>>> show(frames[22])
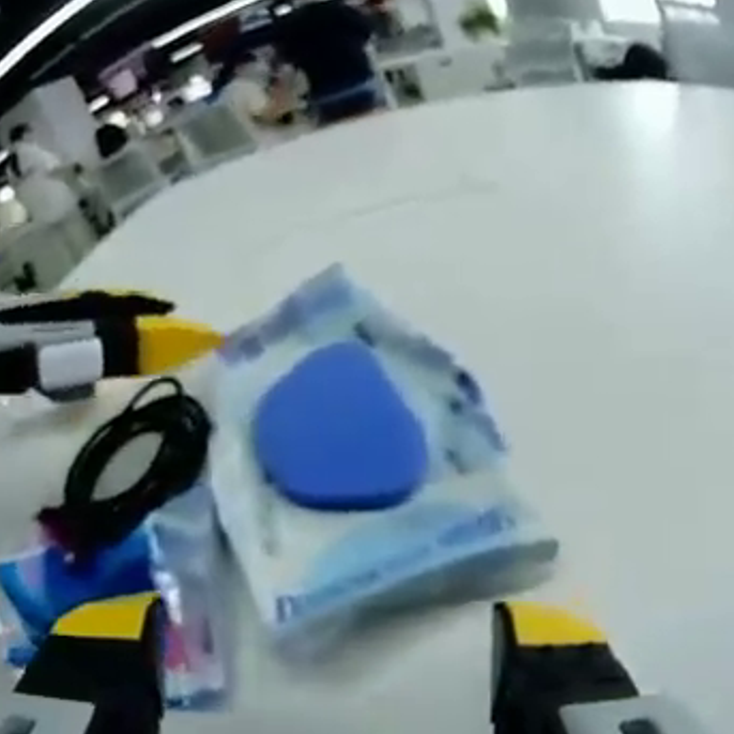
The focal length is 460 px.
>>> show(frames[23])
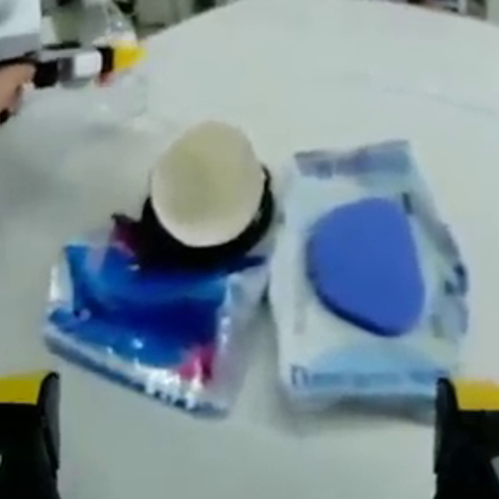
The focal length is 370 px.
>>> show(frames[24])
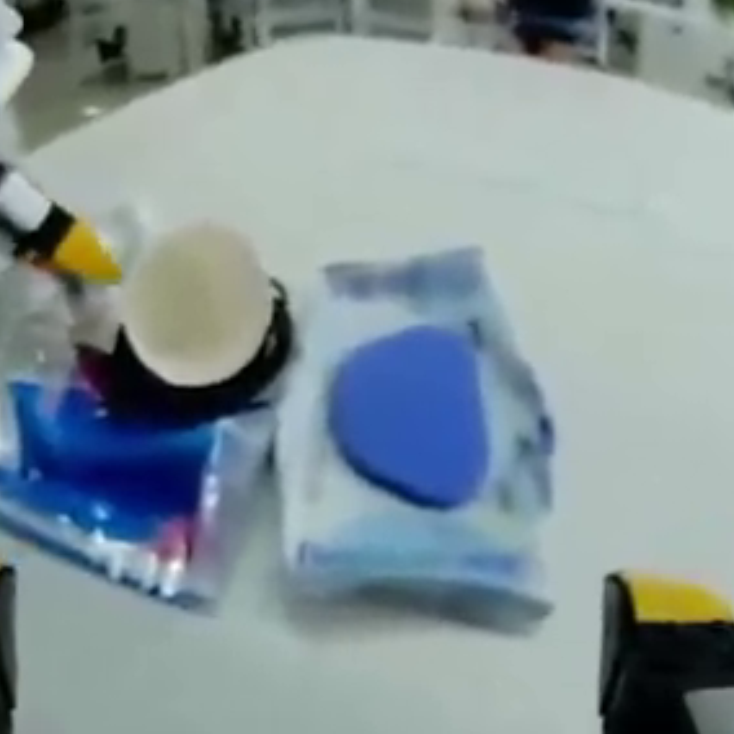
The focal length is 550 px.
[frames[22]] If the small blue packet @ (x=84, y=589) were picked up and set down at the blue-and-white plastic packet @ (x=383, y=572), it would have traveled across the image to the right.
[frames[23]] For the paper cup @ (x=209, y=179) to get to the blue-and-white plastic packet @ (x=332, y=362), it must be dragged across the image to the right.
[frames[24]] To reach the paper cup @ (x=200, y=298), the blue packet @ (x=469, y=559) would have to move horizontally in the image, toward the left.
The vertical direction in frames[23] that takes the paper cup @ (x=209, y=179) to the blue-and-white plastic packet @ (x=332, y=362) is down.
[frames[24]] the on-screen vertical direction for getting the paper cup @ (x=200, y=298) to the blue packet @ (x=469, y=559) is down
